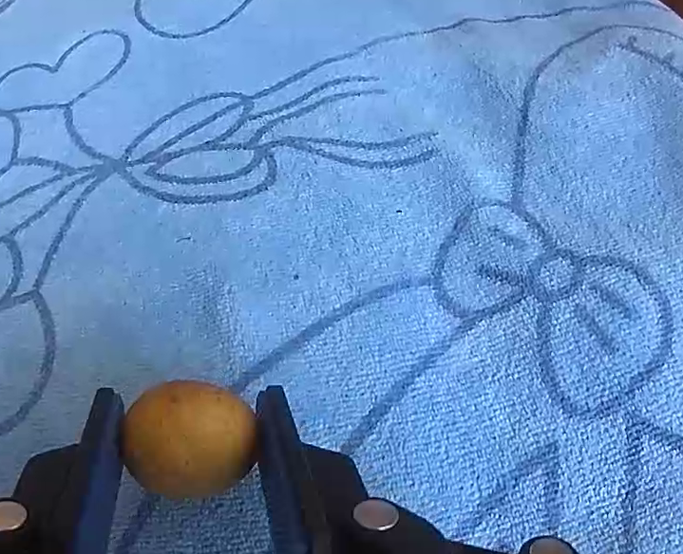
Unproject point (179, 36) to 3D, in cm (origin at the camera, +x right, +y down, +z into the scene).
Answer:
(-7.5, -11.8, 26.0)

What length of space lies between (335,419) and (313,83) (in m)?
0.143

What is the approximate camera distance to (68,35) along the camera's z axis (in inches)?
10.70

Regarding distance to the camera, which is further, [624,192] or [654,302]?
[624,192]

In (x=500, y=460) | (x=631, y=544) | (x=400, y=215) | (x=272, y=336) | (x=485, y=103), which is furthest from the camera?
(x=485, y=103)

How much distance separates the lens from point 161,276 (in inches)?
6.76

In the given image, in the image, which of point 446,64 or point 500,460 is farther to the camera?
point 446,64

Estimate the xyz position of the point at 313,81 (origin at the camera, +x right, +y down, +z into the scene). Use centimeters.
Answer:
(-0.9, -8.0, 23.1)

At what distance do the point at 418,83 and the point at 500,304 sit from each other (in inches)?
4.18

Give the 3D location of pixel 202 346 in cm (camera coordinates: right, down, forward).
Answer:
(-3.7, 1.9, 15.5)

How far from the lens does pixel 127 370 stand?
151 mm

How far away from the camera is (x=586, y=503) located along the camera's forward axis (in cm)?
12.0

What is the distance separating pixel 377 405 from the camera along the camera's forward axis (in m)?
0.144

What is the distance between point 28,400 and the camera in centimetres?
14.4

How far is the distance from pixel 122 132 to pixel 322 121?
0.081 metres

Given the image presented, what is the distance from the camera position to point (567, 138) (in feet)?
0.612

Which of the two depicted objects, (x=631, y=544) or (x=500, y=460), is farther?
(x=500, y=460)

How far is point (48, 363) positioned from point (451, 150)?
14.7 cm

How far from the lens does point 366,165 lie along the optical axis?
198mm

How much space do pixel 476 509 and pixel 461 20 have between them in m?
0.212

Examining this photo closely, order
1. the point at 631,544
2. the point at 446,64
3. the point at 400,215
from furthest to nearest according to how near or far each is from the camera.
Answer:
1. the point at 446,64
2. the point at 400,215
3. the point at 631,544

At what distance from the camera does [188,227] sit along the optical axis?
184 mm

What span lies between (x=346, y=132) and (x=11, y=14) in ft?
0.837
